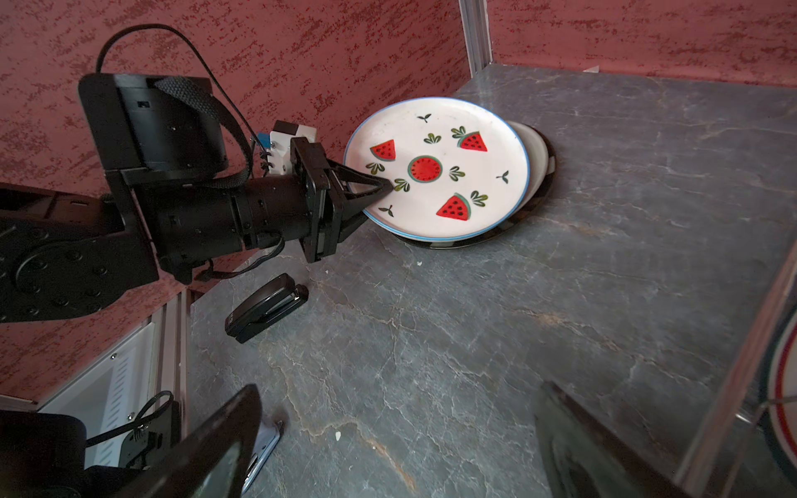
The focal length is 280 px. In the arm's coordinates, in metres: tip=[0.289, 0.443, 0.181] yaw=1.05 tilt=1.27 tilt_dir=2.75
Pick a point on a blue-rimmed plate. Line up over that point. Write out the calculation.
Blue-rimmed plate: at (449, 152)
Where the gripper would land: (479, 473)
Offset right in the picture ≈ 0.039 m (measured parallel to the ground, though from here the point appears left of the landing spot)
Offset up in the picture ≈ 0.281 m
Picture right, in the arm's axes = (cos(yaw), sin(yaw)) = (cos(1.05), sin(1.05)) = (0.498, 0.867)
Picture up, in the arm's axes = (-sin(yaw), cos(yaw)) = (-0.867, 0.498)
Move = offset right · picture right + offset up · picture up = 0.039 · (0.498, 0.867) + 0.281 · (-0.867, 0.498) = (-0.224, 0.174) m
Goal = tip + move = (0.289, 0.443) + (-0.224, 0.174) = (0.065, 0.617) m
Length of the move = √((-0.224)² + 0.174²) = 0.284 m
Already lined up (within 0.02 m)? 0.284 ≥ 0.02, so no
